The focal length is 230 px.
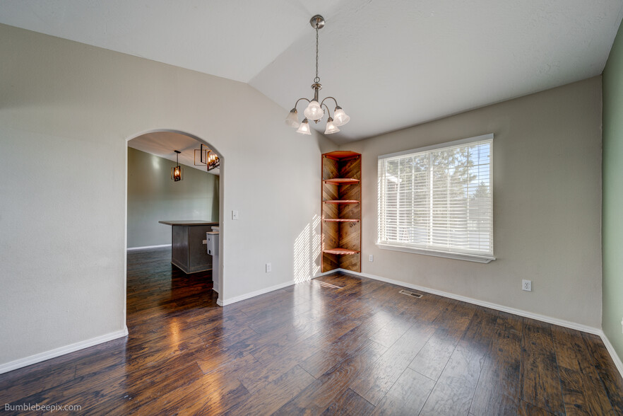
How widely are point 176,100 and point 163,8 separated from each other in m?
0.86

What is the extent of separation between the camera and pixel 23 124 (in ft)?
5.90

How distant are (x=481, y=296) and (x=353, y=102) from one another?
2.90m

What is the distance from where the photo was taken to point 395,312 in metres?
2.70

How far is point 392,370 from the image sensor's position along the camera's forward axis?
173 centimetres

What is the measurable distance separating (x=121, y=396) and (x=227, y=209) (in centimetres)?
182

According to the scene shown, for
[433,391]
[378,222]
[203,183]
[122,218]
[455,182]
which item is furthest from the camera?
[203,183]

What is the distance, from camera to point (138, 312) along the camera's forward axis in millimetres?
2691

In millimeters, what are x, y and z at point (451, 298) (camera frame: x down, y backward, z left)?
(1183, -3051, -1828)

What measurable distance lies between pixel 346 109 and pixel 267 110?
3.67 feet

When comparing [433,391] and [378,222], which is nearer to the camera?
[433,391]

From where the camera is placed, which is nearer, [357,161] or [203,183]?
[357,161]

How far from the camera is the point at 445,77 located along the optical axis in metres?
2.45

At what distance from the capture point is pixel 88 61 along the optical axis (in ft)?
6.69

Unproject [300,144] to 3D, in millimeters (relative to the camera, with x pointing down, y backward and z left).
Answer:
(-1026, -3799, 178)

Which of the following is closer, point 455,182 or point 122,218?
point 122,218

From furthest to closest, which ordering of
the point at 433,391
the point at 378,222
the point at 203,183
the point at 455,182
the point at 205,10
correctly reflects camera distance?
the point at 203,183, the point at 378,222, the point at 455,182, the point at 205,10, the point at 433,391

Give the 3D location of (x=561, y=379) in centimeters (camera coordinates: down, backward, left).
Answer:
(119, -163, -174)

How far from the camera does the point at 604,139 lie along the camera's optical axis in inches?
83.3

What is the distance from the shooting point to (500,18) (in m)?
1.80

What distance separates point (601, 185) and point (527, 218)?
0.60 metres

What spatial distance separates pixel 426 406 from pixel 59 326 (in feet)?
9.27

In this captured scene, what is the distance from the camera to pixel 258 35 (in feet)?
7.18
